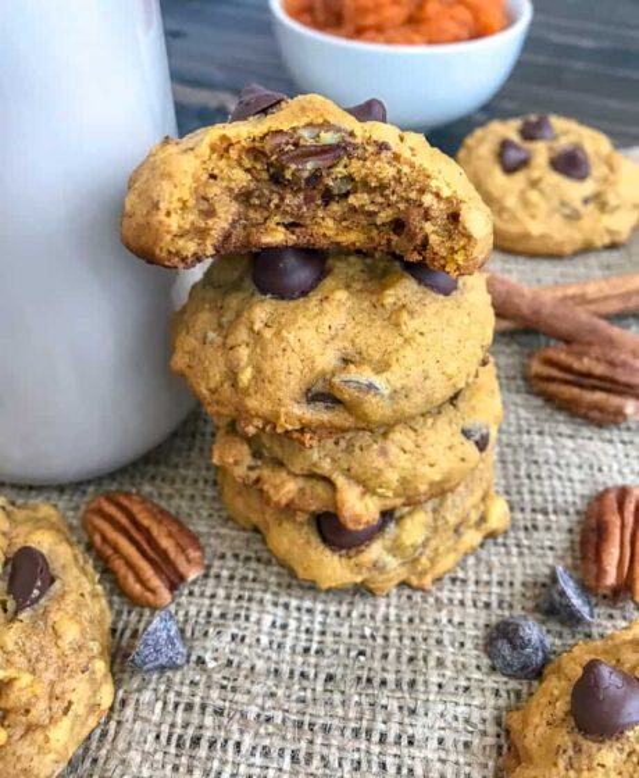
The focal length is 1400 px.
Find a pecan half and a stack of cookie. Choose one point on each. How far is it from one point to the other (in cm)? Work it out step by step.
Pecan half: pixel (142, 546), depth ≈ 29.2 cm
Stack of cookie: pixel (335, 334), depth ≈ 25.9 cm
Gap in the image plane ≈ 5.9 cm
Depth gap = 29.2 - 25.9 = 3.3 cm
Distance = √(gap in the image plane² + depth gap²) = √(5.9² + 3.3²) = 6.8 cm
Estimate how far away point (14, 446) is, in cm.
29.5
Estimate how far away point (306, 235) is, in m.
0.251
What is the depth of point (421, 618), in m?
0.284
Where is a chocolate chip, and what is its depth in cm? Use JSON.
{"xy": [288, 271], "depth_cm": 25.9}
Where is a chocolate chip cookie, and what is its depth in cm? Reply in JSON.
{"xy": [303, 191], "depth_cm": 24.4}
